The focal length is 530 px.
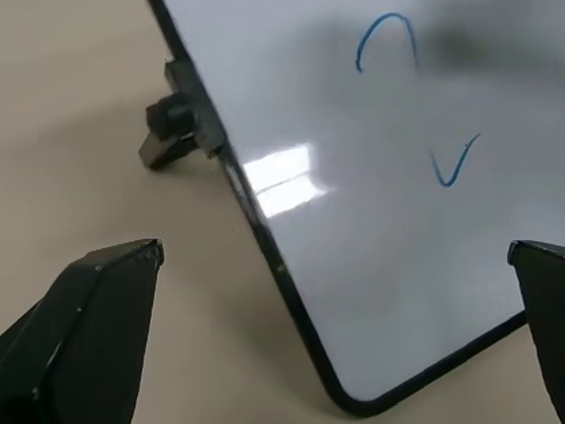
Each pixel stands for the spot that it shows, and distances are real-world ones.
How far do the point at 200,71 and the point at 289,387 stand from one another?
109mm

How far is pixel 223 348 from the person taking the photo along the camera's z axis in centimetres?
19.0

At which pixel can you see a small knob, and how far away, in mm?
[167,130], 168 mm

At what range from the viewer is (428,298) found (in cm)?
17.9

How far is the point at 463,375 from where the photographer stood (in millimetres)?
177

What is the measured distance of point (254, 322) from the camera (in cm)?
19.7

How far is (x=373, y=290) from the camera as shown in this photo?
0.17 meters

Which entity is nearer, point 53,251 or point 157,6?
point 157,6

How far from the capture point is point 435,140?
0.19m

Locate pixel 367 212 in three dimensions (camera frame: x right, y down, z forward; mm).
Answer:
(29, 0, 180)

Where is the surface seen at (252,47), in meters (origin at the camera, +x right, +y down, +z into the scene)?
(-0.010, -0.056, 0.181)

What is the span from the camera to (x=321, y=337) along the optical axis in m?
0.17

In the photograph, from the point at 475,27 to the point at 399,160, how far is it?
0.07 m

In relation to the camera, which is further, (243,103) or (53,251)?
(53,251)

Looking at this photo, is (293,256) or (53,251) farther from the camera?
(53,251)

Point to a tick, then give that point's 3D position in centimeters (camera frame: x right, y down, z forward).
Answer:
(447,184), at (5.9, -1.0, 18.9)

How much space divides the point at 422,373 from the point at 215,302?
80 millimetres

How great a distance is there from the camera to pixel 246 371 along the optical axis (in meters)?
0.18
